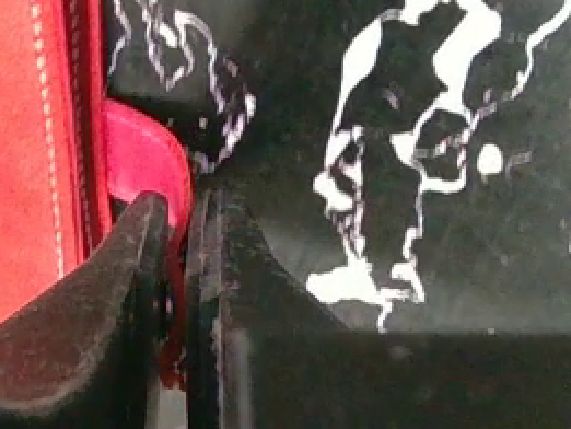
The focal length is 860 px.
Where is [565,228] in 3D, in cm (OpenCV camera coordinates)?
(4.6, 0.2, 14.6)

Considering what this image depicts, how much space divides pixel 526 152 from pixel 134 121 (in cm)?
6.6

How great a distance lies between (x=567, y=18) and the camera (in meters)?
0.125

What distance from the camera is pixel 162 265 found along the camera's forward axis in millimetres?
130

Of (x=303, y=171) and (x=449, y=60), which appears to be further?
(x=303, y=171)

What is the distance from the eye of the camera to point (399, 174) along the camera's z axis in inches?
5.84

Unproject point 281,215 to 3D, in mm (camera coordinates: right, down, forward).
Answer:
(-1, 0, 161)

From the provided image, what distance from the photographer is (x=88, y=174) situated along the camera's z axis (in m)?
0.148

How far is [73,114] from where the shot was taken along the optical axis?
0.138m

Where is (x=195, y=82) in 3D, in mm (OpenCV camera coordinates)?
(-16, -23, 149)

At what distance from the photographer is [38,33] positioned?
0.419 ft

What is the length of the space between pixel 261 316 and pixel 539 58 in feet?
0.216

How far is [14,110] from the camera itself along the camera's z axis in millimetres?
137

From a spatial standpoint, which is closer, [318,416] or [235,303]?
[318,416]

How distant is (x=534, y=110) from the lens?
135mm

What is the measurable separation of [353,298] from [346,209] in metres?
0.021

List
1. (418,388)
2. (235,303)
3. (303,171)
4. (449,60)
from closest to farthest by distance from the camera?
(418,388) → (235,303) → (449,60) → (303,171)

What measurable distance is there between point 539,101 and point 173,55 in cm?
6.1

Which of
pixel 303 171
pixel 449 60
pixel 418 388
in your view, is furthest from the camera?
pixel 303 171

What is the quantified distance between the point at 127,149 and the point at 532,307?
7.7 centimetres

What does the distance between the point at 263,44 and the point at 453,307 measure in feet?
0.197

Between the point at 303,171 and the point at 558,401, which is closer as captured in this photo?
the point at 558,401

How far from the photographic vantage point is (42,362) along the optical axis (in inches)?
2.96
